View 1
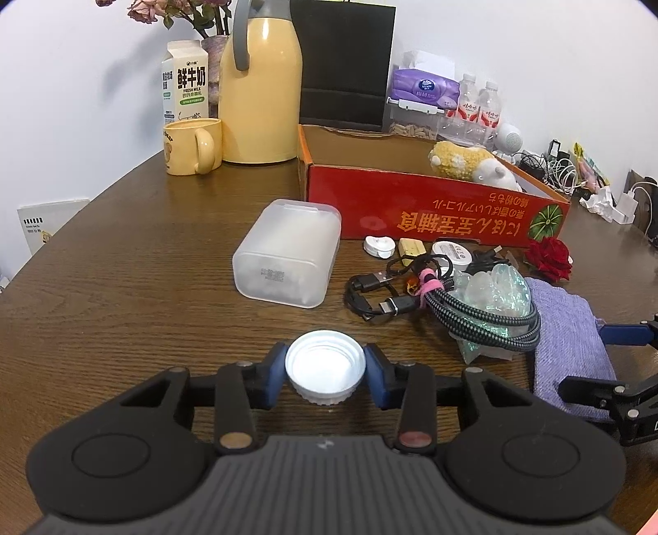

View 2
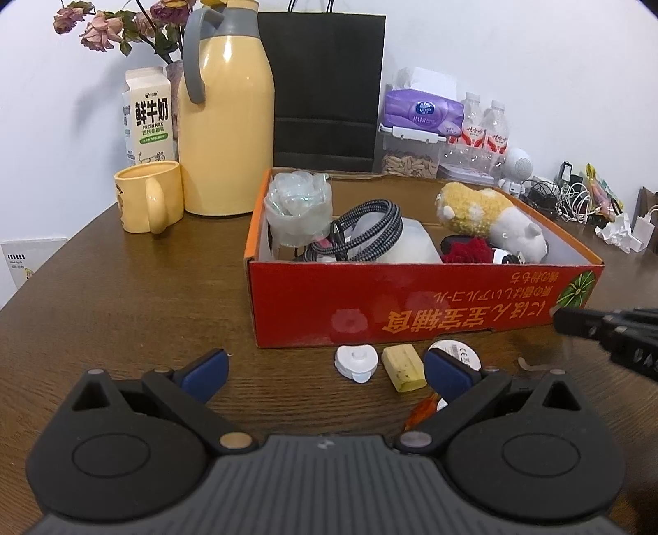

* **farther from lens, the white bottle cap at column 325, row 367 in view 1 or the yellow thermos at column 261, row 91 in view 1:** The yellow thermos
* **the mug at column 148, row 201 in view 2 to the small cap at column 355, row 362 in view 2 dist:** 11 inches
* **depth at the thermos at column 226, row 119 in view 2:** 13 inches
